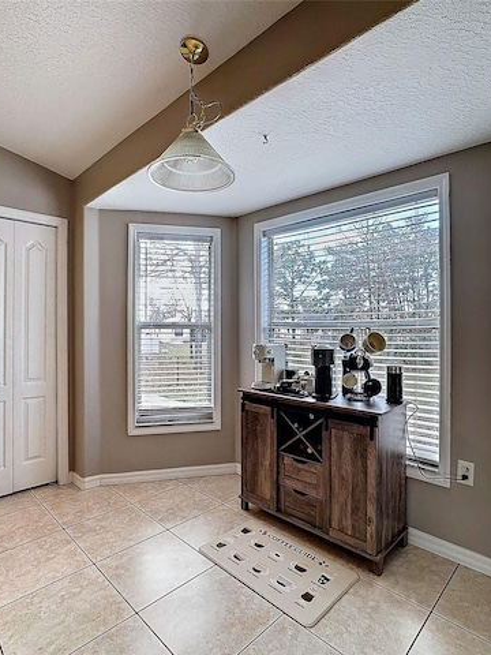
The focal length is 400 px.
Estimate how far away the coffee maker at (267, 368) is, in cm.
279.5
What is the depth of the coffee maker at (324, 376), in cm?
250.6
